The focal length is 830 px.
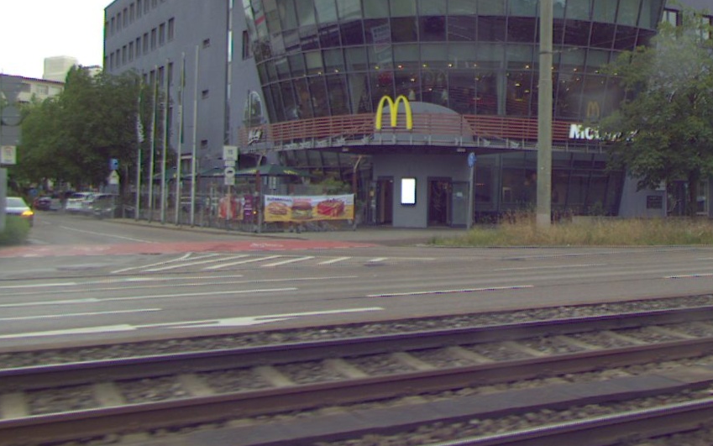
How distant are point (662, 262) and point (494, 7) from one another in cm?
2490

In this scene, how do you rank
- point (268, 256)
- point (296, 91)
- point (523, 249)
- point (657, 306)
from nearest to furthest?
point (657, 306) < point (268, 256) < point (523, 249) < point (296, 91)

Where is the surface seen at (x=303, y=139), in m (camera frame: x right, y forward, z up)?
(-2.44, 39.68, 3.89)

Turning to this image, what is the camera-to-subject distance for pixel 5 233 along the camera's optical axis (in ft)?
85.6

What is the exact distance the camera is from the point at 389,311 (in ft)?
28.4

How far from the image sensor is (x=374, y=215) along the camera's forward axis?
131ft

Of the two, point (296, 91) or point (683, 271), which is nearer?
point (683, 271)

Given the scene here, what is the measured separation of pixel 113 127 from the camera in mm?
54620

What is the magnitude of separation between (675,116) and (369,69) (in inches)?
716

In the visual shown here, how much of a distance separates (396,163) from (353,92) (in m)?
5.65

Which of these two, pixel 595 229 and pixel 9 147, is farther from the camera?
pixel 9 147

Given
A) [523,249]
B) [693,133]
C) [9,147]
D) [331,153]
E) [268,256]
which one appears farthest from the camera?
[331,153]

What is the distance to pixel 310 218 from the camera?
110ft

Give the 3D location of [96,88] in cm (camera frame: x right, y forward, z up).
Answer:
(-1706, 5647, 862)

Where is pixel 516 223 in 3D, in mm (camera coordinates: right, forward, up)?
(5219, 26560, -28)

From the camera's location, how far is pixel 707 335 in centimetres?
742

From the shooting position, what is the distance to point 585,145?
125 feet

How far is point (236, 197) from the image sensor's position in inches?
1375

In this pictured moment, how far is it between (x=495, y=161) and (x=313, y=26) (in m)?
11.4

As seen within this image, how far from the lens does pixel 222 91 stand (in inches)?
2236

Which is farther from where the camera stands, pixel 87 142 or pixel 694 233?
pixel 87 142

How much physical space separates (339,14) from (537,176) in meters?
17.8

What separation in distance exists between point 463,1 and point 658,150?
14671mm
